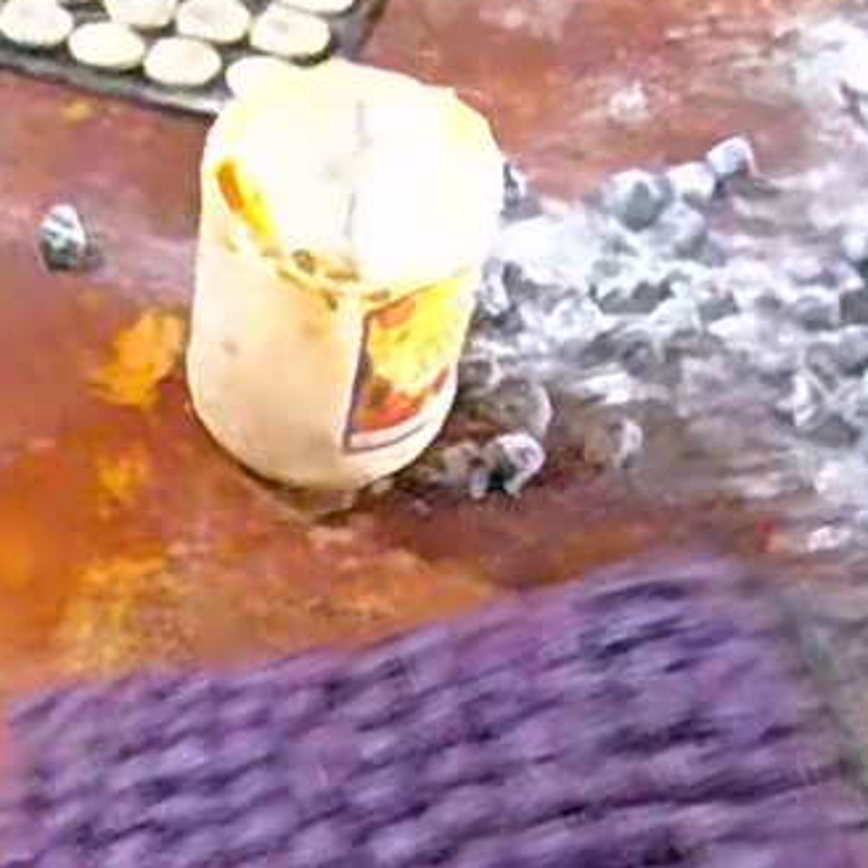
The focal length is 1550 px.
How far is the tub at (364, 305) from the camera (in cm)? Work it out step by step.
Opposite edges: (347, 59), (347, 497)
Real size ≈ 23.0 cm
Size in the image = 497 - 59 = 438 px
Depth = focal length × real size / size in the image = 1550 × 23.0 / 438 = 81.4 cm
